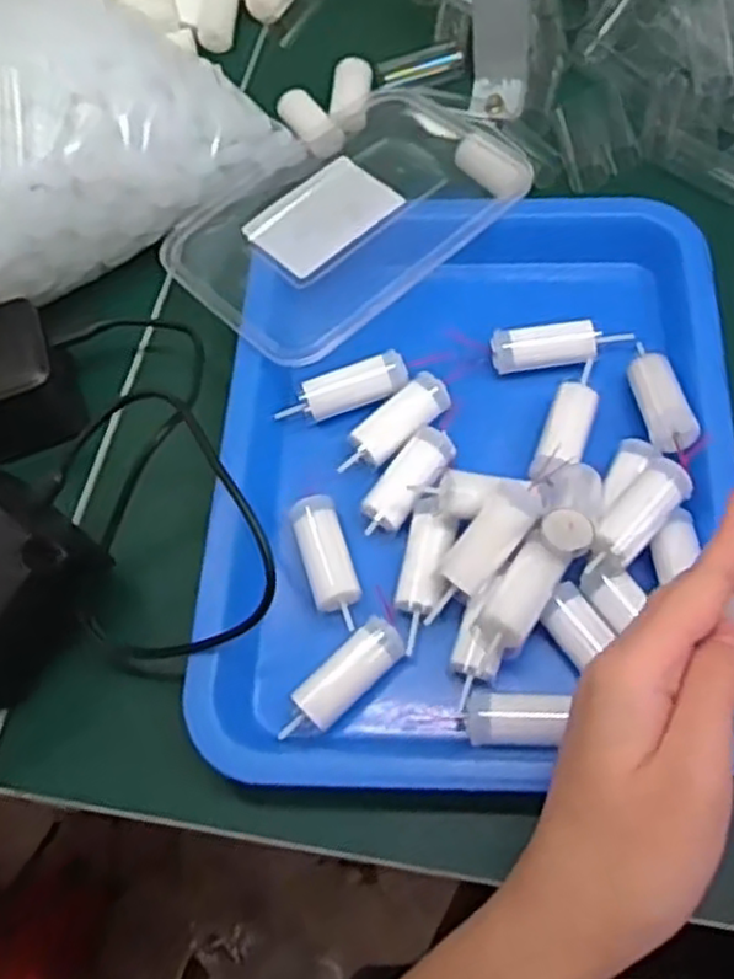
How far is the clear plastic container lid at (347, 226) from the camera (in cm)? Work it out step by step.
Opposite edges: (223, 323), (486, 121)
Physical span ≈ 17.0 cm
Span in the image = √((486 − 223)² + (323 − 121)²) = 332 px
Focal length ≈ 900 px
Depth = focal length × physical span / span in the image = 900 × 17.0 / 332 = 46.1 cm
